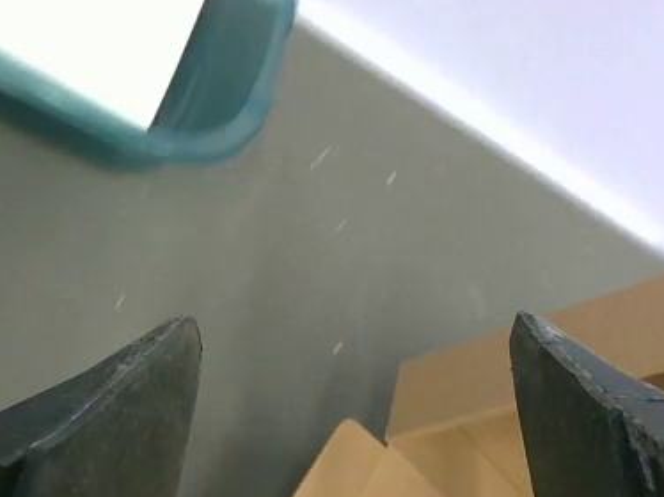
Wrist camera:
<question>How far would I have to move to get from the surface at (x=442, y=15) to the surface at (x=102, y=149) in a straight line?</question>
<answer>Just about 36.4 cm.</answer>
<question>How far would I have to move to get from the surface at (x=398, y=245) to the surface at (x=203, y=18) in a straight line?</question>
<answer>Just about 24.8 cm.</answer>
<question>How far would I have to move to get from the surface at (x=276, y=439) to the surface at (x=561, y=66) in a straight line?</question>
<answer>Just about 47.6 cm.</answer>
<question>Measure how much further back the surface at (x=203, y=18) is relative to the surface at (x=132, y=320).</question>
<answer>6.7 cm, approximately.</answer>
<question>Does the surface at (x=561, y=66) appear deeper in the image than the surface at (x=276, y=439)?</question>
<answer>Yes</answer>
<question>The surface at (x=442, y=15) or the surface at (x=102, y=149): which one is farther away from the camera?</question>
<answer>The surface at (x=442, y=15), it's more distant.</answer>
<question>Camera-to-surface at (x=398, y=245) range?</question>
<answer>Depth: 60.9 cm.</answer>
